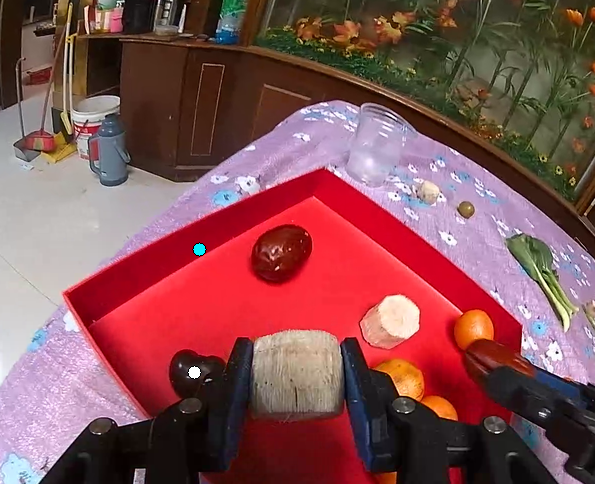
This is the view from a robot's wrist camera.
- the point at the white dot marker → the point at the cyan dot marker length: 9.1 cm
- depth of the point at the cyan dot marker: 19.3 cm
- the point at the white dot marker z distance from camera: 12.1 cm
